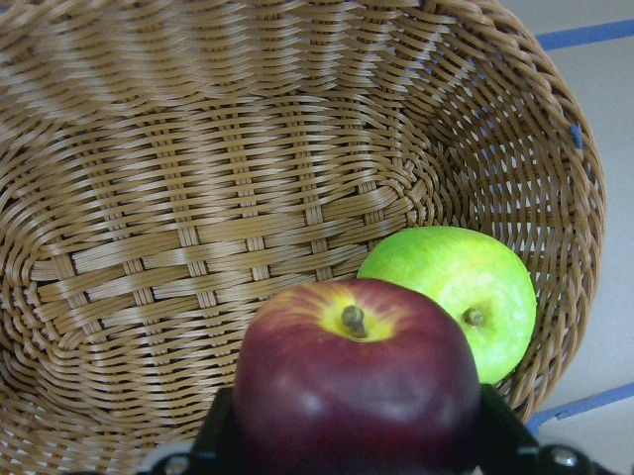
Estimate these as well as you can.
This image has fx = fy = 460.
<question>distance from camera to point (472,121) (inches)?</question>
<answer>About 9.7 in.</answer>
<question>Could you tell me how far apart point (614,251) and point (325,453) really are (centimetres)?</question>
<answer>About 27.7 cm.</answer>
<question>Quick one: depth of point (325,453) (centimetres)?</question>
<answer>About 11.6 cm.</answer>
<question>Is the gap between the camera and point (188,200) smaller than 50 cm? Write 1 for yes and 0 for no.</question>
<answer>1</answer>
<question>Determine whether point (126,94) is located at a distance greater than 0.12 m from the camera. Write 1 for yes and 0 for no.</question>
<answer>1</answer>
